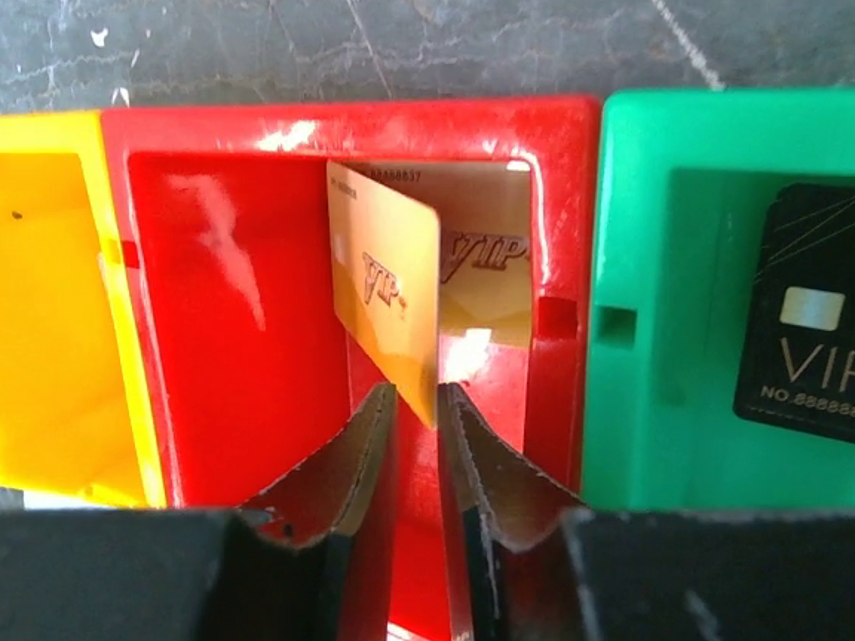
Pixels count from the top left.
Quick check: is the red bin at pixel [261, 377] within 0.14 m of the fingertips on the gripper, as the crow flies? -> yes
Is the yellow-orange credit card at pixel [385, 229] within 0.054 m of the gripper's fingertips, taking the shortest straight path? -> yes
